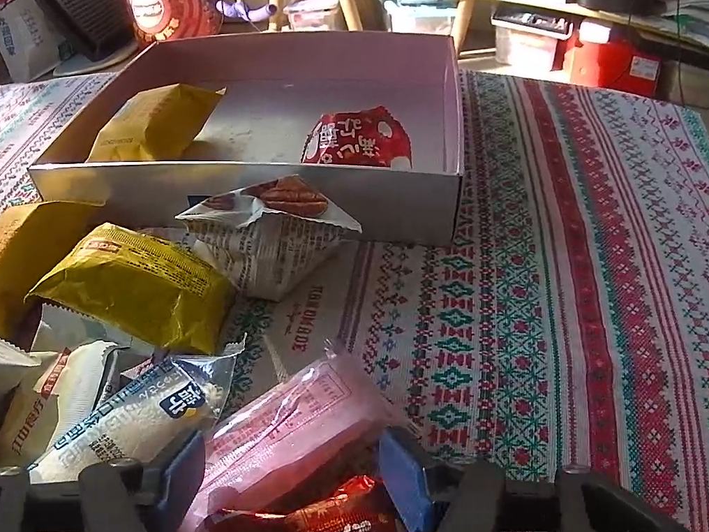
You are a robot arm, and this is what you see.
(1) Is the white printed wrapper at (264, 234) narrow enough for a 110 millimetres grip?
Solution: yep
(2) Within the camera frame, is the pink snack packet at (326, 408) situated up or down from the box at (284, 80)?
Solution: down
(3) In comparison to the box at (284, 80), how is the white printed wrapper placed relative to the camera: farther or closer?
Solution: closer
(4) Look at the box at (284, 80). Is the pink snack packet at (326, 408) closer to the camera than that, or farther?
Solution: closer
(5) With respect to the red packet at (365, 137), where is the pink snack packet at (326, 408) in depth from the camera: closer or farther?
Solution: closer
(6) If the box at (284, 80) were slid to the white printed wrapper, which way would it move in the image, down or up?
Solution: down
